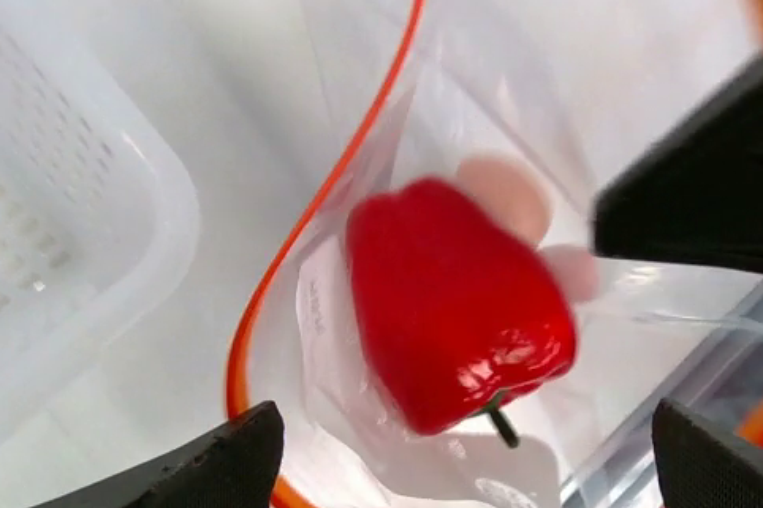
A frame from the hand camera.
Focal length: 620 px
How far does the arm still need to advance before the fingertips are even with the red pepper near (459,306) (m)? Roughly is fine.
0.06 meters

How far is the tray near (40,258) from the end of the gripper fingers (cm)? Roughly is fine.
24 centimeters

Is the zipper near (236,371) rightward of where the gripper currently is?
no

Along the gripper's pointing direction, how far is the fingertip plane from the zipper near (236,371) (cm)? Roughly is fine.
11 centimeters

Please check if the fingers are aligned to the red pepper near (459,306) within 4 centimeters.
yes

